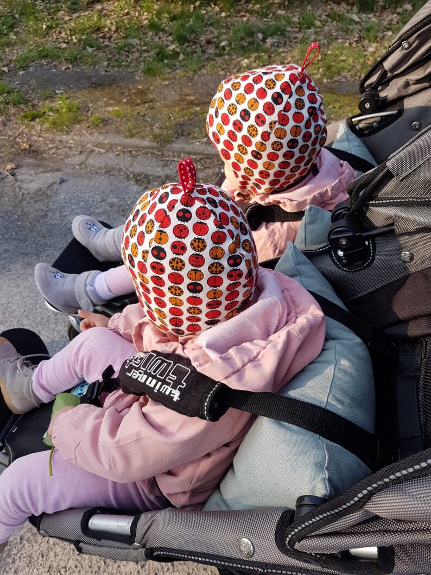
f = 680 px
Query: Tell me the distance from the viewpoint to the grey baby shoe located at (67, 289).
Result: ~46.6 inches
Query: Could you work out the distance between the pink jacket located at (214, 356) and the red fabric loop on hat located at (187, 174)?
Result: ~8.4 inches
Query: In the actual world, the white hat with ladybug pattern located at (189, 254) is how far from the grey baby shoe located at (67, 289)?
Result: ~18.1 inches
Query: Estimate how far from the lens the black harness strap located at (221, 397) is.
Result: ~30.9 inches
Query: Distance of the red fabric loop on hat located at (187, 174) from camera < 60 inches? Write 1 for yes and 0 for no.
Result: 1
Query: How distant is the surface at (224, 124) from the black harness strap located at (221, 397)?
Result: ~19.4 inches
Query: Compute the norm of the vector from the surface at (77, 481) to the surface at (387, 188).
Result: ~21.8 inches
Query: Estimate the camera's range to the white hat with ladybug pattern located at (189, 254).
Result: ~30.9 inches
